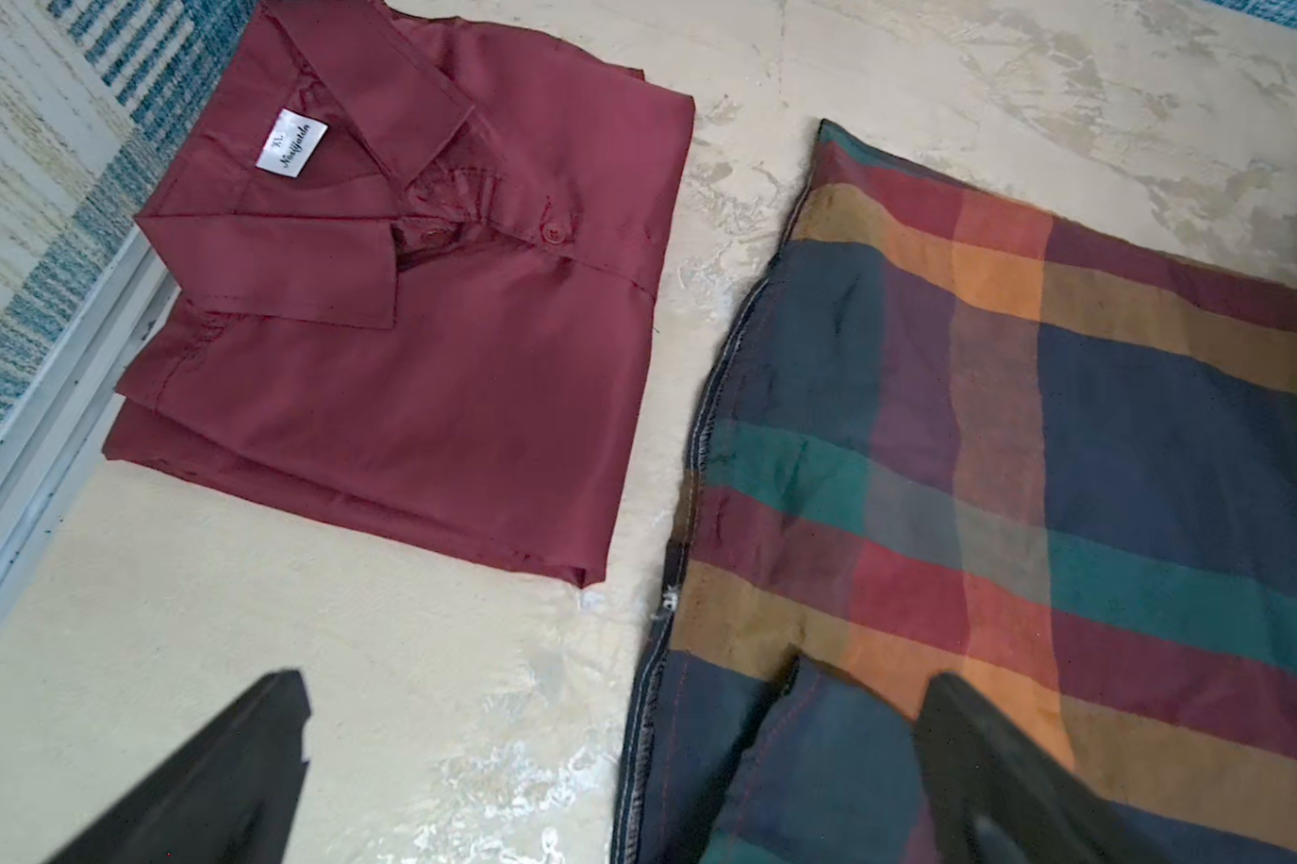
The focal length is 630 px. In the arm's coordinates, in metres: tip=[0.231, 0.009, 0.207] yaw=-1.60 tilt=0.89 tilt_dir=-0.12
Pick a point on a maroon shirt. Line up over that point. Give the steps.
Maroon shirt: pixel (391, 372)
Going straight down, the gripper lands at: (557, 672)
Error right in the image ≈ -0.079 m
Error up in the image ≈ 0.118 m
Image right, in the arm's axes = (cos(yaw), sin(yaw)) = (cos(-1.60), sin(-1.60)) = (-0.029, -1.000)
Image up, in the arm's axes = (-sin(yaw), cos(yaw)) = (1.000, -0.029)
Move = error right * image right + error up * image up = -0.079 * (-0.029, -1.000) + 0.118 * (1.000, -0.029) = (0.120, 0.076) m
Goal = tip + move = (0.231, 0.009) + (0.120, 0.076) = (0.351, 0.085) m
Length of the move = sqrt(0.120^2 + 0.076^2) = 0.142 m
Lined up to begin with (within 0.02 m)? 0.142 >= 0.02, so no
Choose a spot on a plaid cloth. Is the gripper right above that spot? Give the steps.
Plaid cloth: pixel (1108, 477)
Going straight down, the gripper lands at: (557, 672)
Error right in the image ≈ 0.281 m
Error up in the image ≈ 0.080 m
Image right, in the arm's axes = (cos(yaw), sin(yaw)) = (cos(-1.60), sin(-1.60)) = (-0.029, -1.000)
Image up, in the arm's axes = (-sin(yaw), cos(yaw)) = (1.000, -0.029)
Move = error right * image right + error up * image up = 0.281 * (-0.029, -1.000) + 0.080 * (1.000, -0.029) = (0.072, -0.283) m
Goal = tip + move = (0.231, 0.009) + (0.072, -0.283) = (0.303, -0.274) m
Length of the move = sqrt(0.072^2 + (-0.283)^2) = 0.292 m
Lined up (within 0.02 m)? 0.292 >= 0.02, so no
